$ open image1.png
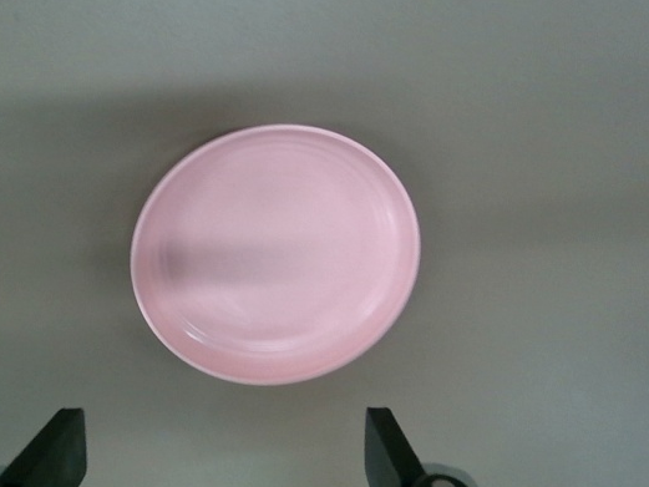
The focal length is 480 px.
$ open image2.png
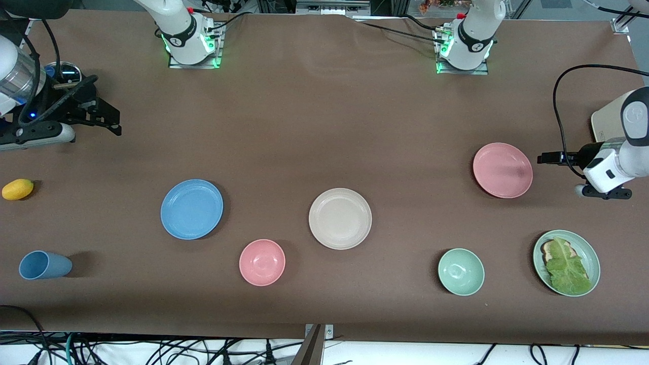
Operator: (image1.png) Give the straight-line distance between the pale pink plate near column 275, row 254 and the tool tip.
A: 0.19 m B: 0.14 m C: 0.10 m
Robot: A
